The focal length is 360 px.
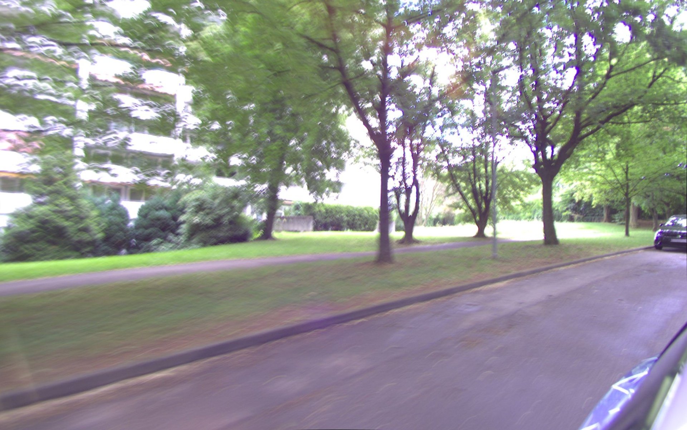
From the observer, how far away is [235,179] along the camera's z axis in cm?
2099

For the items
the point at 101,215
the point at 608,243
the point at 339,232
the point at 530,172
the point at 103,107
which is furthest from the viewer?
the point at 339,232

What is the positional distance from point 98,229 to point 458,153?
22.2m

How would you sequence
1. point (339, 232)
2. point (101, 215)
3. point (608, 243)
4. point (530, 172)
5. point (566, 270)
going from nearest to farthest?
point (566, 270)
point (608, 243)
point (101, 215)
point (530, 172)
point (339, 232)

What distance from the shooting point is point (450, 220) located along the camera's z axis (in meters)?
71.8

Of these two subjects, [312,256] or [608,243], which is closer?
[312,256]

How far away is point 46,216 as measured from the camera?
51.9 ft

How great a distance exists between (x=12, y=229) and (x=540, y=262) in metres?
22.4

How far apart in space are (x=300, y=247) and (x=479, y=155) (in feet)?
49.3

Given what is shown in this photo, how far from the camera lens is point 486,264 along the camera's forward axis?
9381 millimetres

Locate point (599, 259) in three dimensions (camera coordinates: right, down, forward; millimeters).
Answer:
(8173, 1465, 11162)

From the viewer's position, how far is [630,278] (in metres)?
8.02

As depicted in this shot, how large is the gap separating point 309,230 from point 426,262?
19.5 metres

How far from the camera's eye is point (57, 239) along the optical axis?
636 inches

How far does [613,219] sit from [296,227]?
135 ft

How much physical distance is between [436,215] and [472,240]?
5140 centimetres

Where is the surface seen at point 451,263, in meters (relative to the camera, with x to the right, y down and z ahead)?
(3.15, 1.41, 9.97)

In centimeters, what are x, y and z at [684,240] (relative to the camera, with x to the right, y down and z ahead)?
(1350, 112, 1386)

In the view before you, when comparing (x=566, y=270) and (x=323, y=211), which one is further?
(x=323, y=211)

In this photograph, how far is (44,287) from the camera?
821 centimetres

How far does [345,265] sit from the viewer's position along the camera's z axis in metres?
9.91

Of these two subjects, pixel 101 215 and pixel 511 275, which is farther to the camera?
pixel 101 215

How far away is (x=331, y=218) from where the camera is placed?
105 feet
